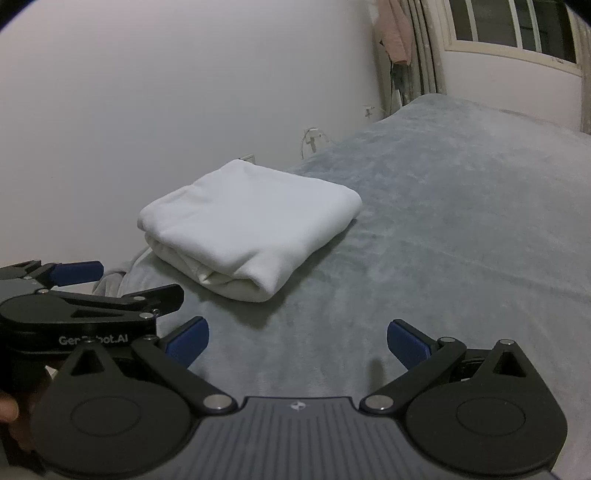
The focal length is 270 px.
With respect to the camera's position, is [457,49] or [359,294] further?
[457,49]

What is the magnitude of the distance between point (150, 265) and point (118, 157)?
0.712 metres

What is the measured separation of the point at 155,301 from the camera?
0.166 m

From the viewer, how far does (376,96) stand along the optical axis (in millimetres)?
2104

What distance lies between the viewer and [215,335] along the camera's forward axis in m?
0.222

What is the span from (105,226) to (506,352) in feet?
3.373

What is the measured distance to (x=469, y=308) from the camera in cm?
19.9

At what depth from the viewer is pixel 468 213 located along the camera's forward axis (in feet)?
0.997

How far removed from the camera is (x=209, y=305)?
24.7 cm

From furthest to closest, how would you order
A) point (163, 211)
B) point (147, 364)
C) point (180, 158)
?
point (180, 158), point (163, 211), point (147, 364)

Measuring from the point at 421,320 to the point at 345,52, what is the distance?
2112 millimetres

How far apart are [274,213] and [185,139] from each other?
0.890 metres

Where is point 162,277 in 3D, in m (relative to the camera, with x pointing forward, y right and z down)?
(0.282, -0.154, 0.023)

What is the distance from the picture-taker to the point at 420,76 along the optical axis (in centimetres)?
186.8

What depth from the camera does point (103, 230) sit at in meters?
0.769

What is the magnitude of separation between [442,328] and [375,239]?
5.08 inches

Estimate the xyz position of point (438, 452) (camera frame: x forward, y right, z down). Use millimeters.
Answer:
(39, 28, 39)

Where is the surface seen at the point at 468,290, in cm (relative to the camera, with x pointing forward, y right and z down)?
(21.4, 15.5, 3.0)

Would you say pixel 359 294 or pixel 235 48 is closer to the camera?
pixel 359 294

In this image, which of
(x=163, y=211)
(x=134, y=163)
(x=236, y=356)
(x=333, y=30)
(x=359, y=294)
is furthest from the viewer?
(x=333, y=30)

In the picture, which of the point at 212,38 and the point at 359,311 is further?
the point at 212,38

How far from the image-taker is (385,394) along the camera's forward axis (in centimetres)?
6.2

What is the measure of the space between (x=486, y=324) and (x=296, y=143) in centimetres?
145.9
